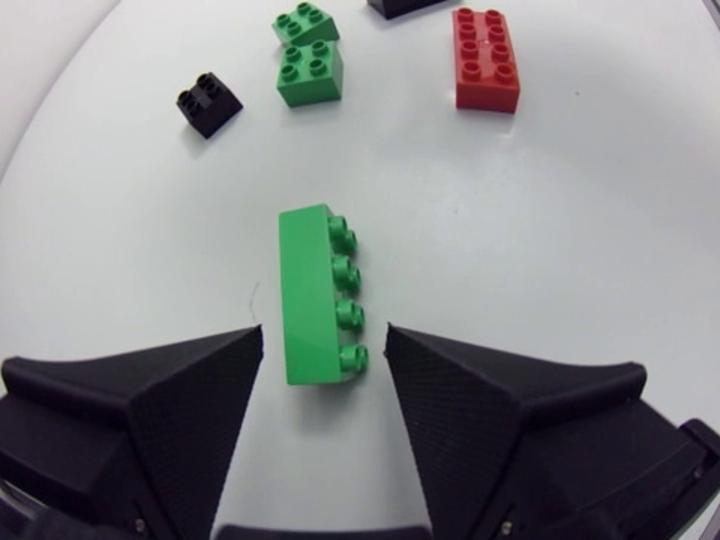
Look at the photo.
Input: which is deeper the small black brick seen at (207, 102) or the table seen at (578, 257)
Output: the small black brick
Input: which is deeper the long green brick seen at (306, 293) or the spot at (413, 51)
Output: the spot at (413, 51)
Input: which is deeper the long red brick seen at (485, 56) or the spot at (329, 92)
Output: the spot at (329, 92)
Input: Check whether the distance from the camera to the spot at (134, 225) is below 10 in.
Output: yes
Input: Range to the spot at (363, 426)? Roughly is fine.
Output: about 13 cm
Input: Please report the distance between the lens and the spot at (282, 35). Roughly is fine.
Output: about 17 cm
